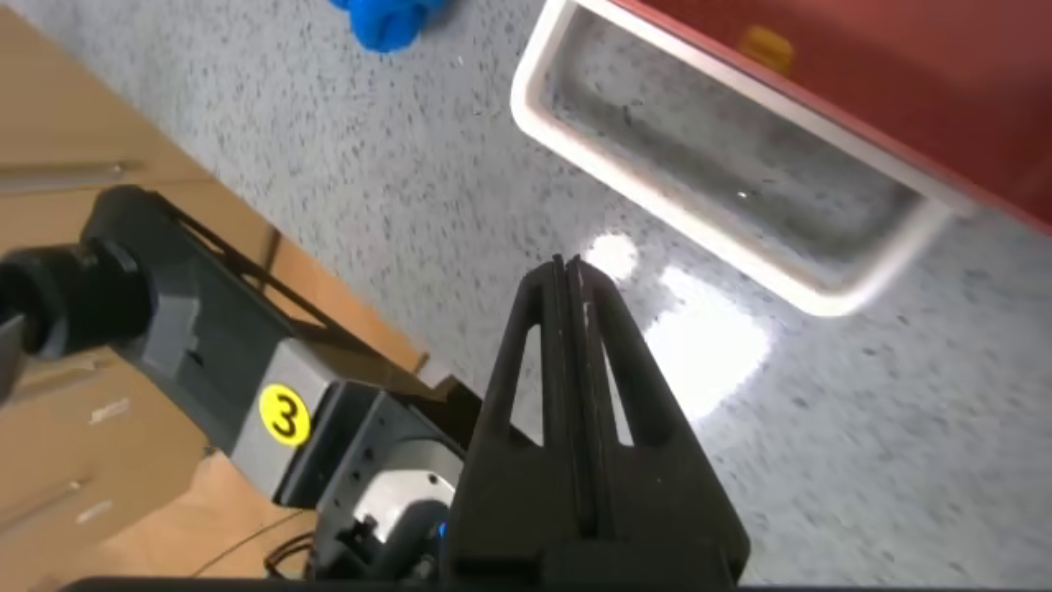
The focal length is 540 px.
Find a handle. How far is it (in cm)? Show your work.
Pixel: (824, 301)
Endpoints: (523, 53), (907, 266)
Span in pixels = √((907 − 523)² + (266 − 53)²) = 439 px
True span ≈ 15.0 cm
Depth = focal length × true span / span in pixels = 540 × 15.0 / 439 = 18.5 cm
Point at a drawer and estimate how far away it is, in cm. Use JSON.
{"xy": [78, 140], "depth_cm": 84.0}
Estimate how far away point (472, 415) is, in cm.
42.2
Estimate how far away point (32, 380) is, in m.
1.074
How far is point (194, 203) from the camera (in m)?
1.095
